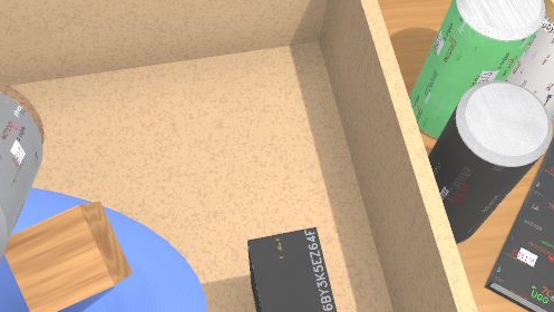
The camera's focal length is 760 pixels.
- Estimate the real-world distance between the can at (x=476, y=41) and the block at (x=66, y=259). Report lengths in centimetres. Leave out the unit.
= 26.1
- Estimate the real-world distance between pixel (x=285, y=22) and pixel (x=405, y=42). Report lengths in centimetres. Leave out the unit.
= 10.1
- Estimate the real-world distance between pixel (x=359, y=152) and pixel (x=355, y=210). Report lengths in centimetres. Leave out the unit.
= 4.1
